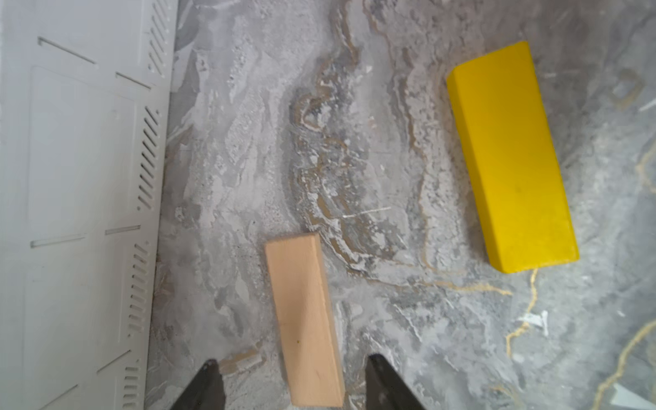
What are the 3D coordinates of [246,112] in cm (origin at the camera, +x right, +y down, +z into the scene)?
(-5.1, -5.3, 16.7)

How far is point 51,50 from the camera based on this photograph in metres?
0.099

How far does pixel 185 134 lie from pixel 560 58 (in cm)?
20.3

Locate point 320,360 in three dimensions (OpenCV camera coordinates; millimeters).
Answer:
(-5, 81, 156)

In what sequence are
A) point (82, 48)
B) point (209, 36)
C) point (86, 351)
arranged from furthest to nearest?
point (209, 36) > point (86, 351) > point (82, 48)

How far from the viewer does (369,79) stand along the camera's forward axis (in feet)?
0.512

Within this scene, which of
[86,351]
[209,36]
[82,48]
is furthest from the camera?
[209,36]

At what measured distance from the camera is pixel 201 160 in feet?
0.570

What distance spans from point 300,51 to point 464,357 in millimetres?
179

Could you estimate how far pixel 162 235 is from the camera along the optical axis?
18.0 centimetres

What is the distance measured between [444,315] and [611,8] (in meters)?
0.150

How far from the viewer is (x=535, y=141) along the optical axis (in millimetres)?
134

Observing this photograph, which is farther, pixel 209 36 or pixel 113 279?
pixel 209 36

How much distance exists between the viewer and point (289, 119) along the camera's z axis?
0.164 m

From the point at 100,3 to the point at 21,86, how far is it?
0.051 metres

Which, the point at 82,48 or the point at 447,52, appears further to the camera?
the point at 447,52

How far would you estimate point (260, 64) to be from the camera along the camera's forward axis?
16.5cm

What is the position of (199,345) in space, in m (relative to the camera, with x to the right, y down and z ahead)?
(-0.089, 0.090, 0.181)

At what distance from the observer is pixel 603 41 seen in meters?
0.141

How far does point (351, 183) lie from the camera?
16.0 centimetres

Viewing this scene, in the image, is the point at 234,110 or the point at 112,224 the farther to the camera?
the point at 234,110

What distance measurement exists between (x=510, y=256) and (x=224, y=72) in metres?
0.179

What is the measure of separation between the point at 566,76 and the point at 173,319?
0.839 feet
